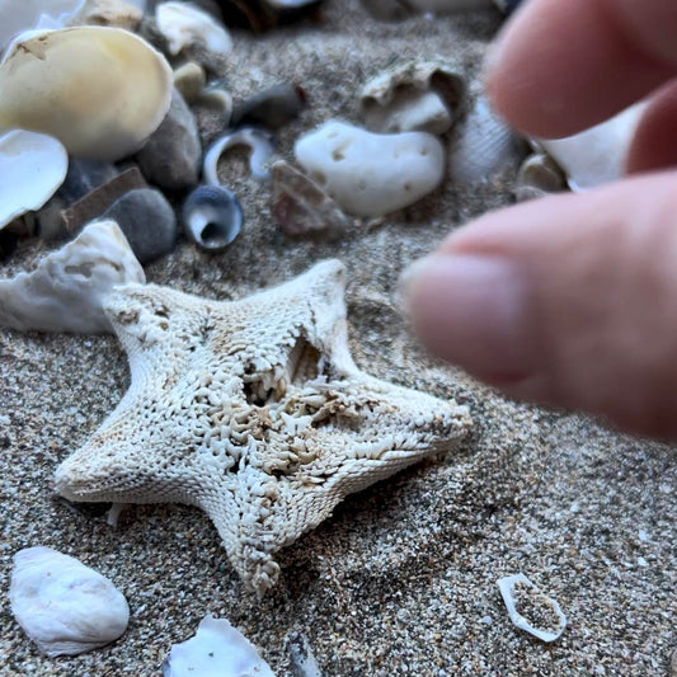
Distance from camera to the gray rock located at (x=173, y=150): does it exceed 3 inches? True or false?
true
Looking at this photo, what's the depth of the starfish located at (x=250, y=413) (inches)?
~4.9 inches
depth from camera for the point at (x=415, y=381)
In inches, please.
~5.5 inches
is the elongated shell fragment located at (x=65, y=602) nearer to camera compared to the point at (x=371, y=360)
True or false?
true
